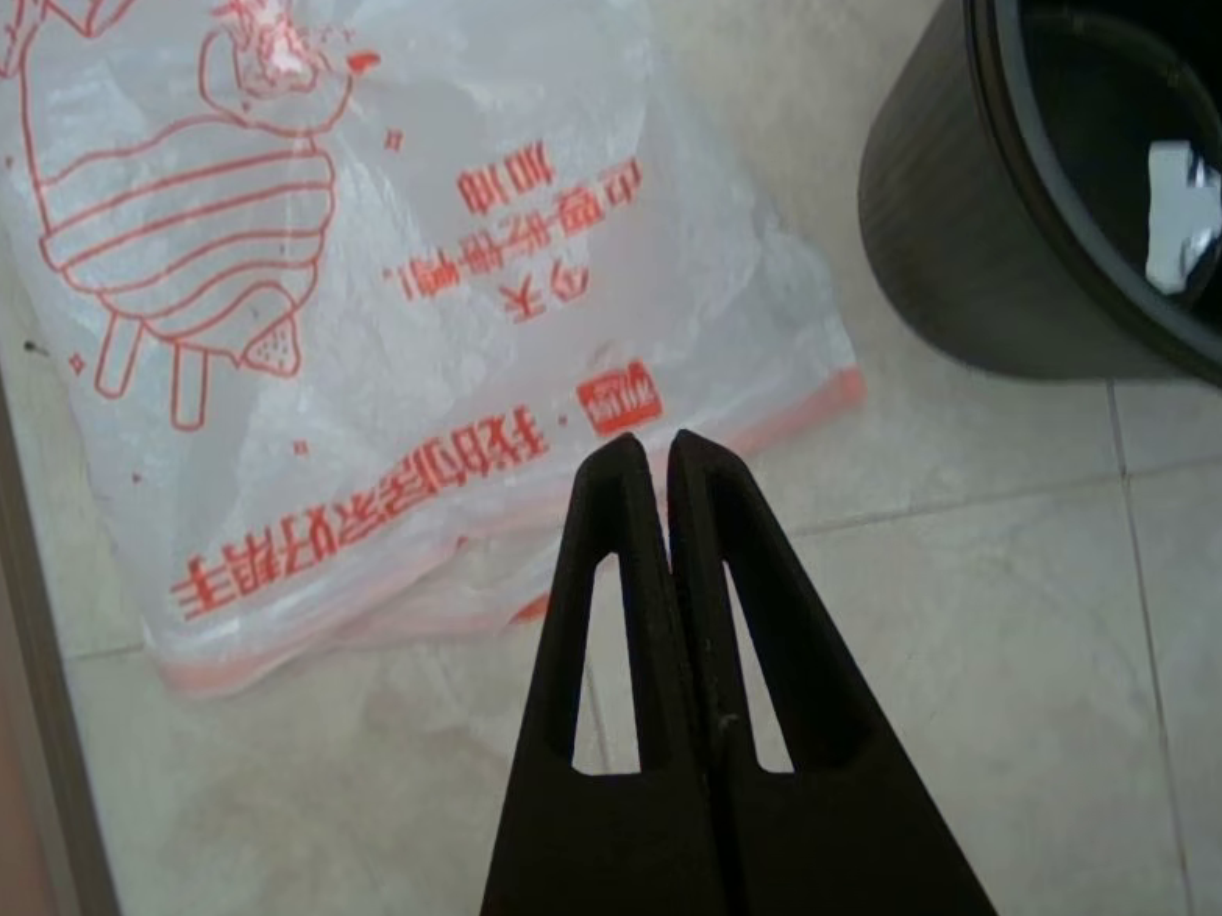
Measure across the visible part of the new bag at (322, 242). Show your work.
Physical size ≈ 33.5 cm
Edge pixels: (39, 350), (690, 102)
Apparent size = √((690 - 39)² + (350 - 102)²) = 697 px
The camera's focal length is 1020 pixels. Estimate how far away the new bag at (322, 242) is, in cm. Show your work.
Distance = focal length · physical size / apparent size = 1020 · 33.5 / 697 = 49.0 cm
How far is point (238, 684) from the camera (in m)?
0.532
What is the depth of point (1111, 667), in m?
0.551
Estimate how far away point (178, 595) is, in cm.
51.2
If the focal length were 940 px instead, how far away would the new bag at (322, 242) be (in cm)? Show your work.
Distance = focal length · physical size / apparent size = 940 · 33.5 / 697 = 45.2 cm
